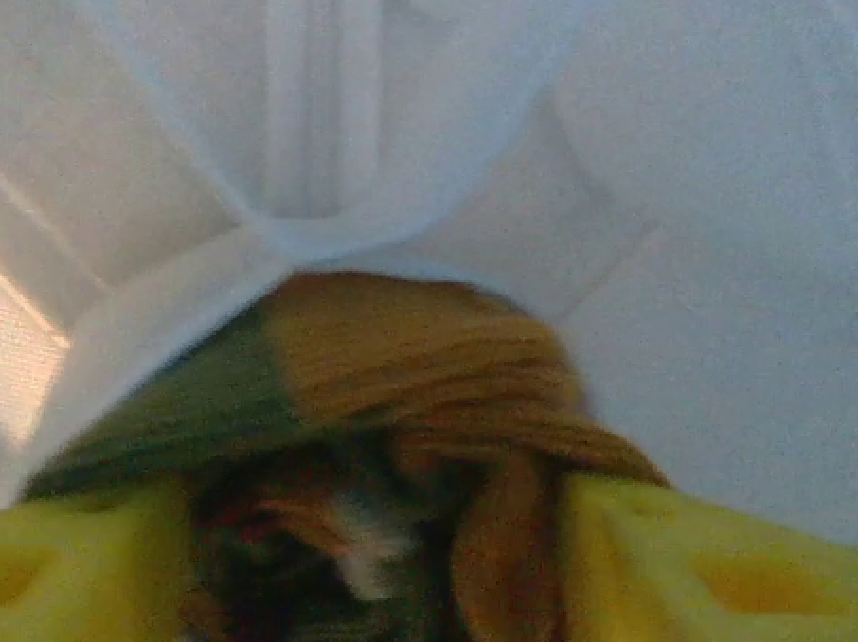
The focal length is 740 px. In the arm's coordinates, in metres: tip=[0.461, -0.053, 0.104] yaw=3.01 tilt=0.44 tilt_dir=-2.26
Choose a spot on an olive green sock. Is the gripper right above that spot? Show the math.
Olive green sock: at (398, 372)
Spot straight below the gripper: (369, 506)
Offset right in the picture ≈ 0.003 m
Offset up in the picture ≈ 0.018 m
Picture right, in the arm's axes = (cos(yaw), sin(yaw)) = (cos(3.01), sin(3.01)) = (-0.991, 0.131)
Picture up, in the arm's axes = (-sin(yaw), cos(yaw)) = (-0.131, -0.991)
Move = offset right · picture right + offset up · picture up = 0.003 · (-0.991, 0.131) + 0.018 · (-0.131, -0.991) = (-0.005, -0.017) m
Goal = tip + move = (0.461, -0.053) + (-0.005, -0.017) = (0.456, -0.070) m
Length of the move = √((-0.005)² + (-0.017)²) = 0.018 m
Lined up (within 0.02 m)? 0.018 < 0.02, so yes
